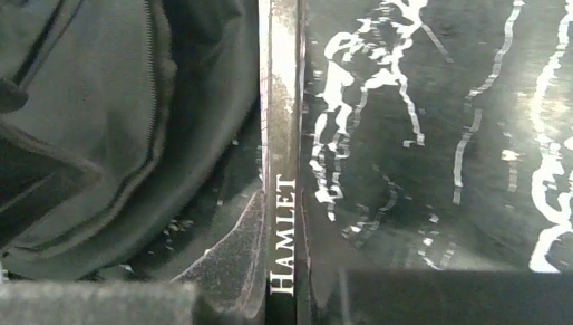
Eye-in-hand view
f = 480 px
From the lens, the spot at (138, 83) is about 11.4 in away.
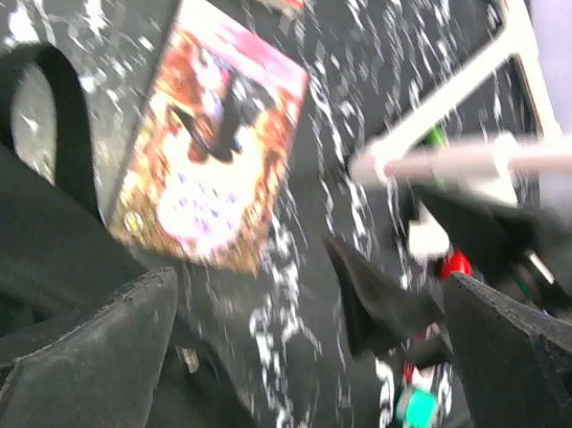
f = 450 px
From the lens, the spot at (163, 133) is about 13.7 in away.
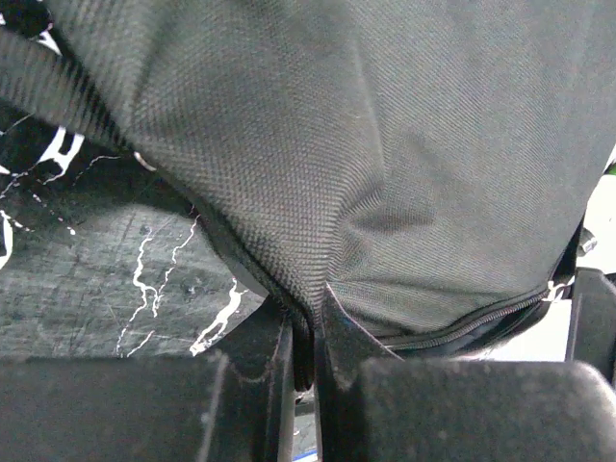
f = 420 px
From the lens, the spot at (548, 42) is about 7.8 in away.
